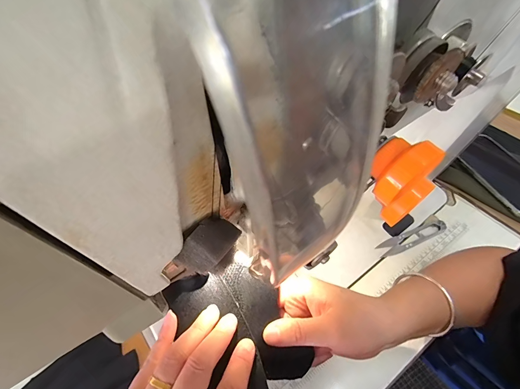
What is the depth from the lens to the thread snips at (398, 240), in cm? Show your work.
Edge pixels: (381, 256), (445, 223)
Physical size across the line of sight ≈ 11.3 cm
Size in the image = √((445 - 381)² + (256 - 223)²) = 72 px
Focal length ≈ 290 px
Distance from the camera = focal length · physical size / size in the image = 290 · 11.3 / 72 = 45.5 cm
